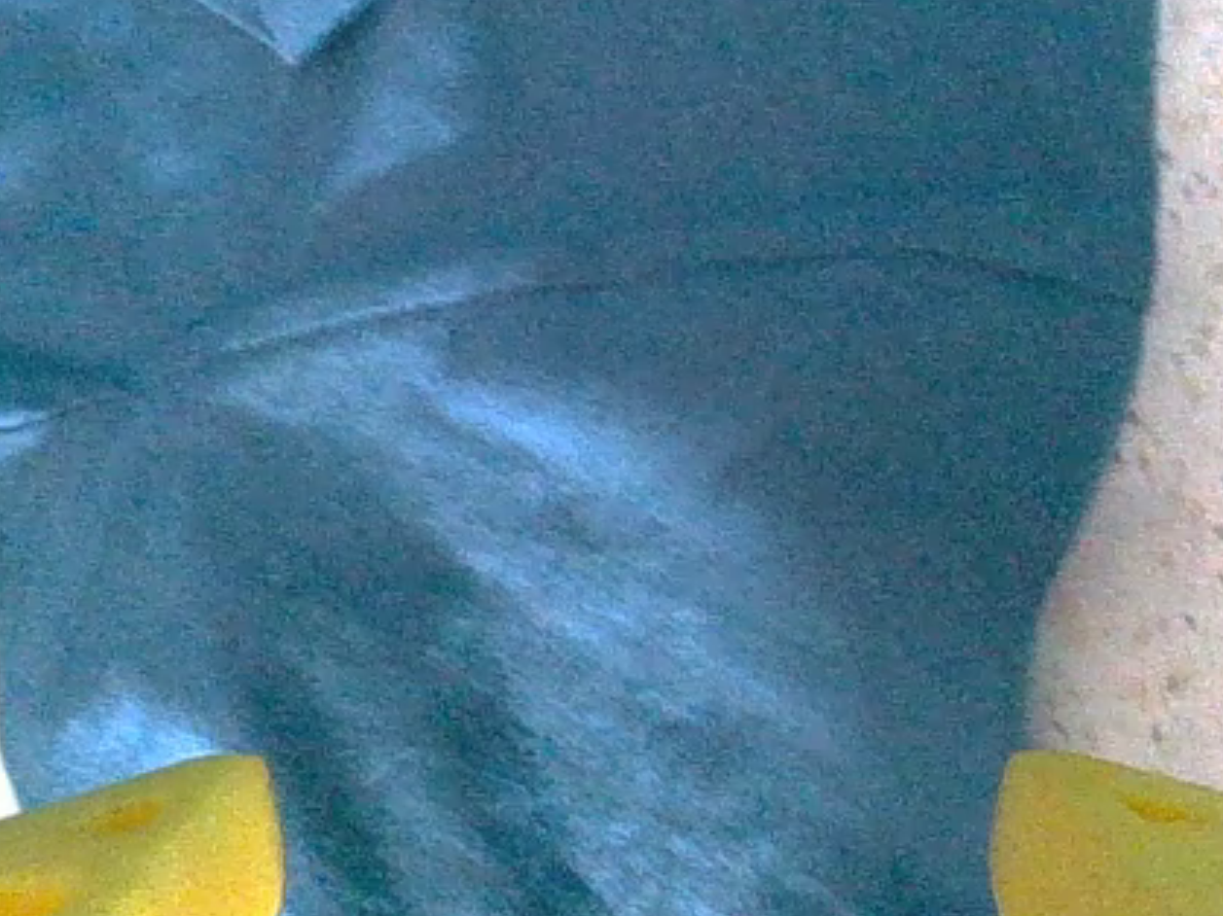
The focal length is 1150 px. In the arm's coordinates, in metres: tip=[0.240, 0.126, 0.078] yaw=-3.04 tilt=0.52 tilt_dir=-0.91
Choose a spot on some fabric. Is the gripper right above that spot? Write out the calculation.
Fabric: pixel (480, 179)
Spot straight below the gripper: (778, 625)
Gap right in the image ≈ -0.044 m
Gap up in the image ≈ 0.065 m
Image right, in the arm's axes = (cos(yaw), sin(yaw)) = (cos(-3.04), sin(-3.04)) = (-0.995, -0.101)
Image up, in the arm's axes = (-sin(yaw), cos(yaw)) = (0.101, -0.995)
Move = gap right × image right + gap up × image up = -0.044 × (-0.995, -0.101) + 0.065 × (0.101, -0.995) = (0.050, -0.060) m
Goal = tip + move = (0.240, 0.126) + (0.050, -0.060) = (0.290, 0.066) m
Distance to move = √(0.050² + (-0.060)²) = 0.078 m
Lined up (within 0.02 m)? 0.078 ≥ 0.02, so no
